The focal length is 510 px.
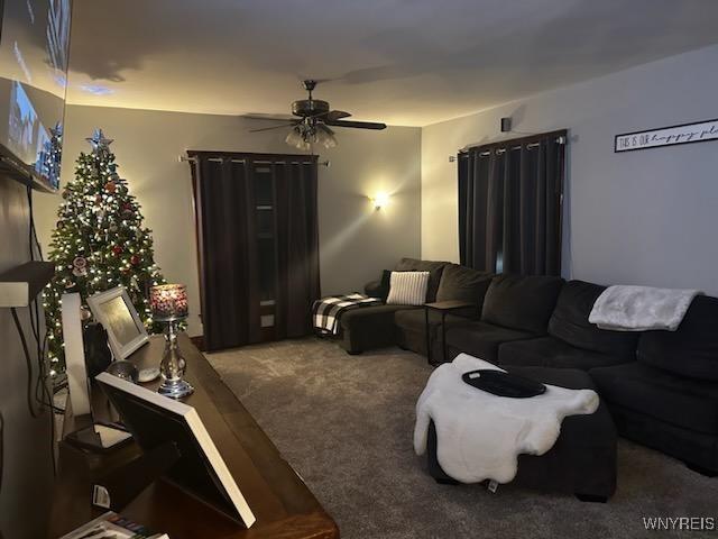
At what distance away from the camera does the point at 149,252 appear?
4625 millimetres

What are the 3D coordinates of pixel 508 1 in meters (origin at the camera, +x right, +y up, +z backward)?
(0.75, 1.33, -2.54)

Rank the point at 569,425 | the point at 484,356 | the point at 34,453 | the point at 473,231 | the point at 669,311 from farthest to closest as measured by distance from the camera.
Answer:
1. the point at 473,231
2. the point at 484,356
3. the point at 669,311
4. the point at 569,425
5. the point at 34,453

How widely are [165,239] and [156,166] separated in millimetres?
739

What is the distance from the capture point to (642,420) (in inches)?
119

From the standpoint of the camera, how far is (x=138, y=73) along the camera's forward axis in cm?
373

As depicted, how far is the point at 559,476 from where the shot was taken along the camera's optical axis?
2537 mm

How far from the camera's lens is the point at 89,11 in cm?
255

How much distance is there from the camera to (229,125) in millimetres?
5461

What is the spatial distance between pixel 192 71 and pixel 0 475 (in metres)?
3.34

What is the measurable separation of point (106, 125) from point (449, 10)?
3.68 m

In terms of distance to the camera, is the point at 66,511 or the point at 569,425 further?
the point at 569,425

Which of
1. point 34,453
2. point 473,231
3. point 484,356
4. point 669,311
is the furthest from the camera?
point 473,231

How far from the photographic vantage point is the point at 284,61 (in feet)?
11.3

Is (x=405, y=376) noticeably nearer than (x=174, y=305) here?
No

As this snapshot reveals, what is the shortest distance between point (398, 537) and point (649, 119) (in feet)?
11.4

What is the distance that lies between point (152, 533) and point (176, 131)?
4.84 metres

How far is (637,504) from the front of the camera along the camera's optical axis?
8.18ft

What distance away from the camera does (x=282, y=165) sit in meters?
5.65

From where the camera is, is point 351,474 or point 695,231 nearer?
point 351,474

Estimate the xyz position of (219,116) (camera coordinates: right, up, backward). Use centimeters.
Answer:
(-148, 162, -541)

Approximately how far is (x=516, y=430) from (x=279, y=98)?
3.49m

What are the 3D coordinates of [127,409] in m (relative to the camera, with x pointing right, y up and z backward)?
(-0.54, -0.33, -1.20)
